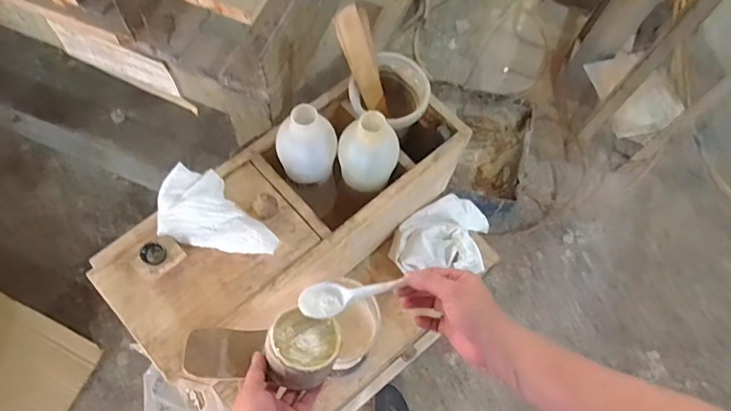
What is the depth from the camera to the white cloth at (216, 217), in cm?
60.9
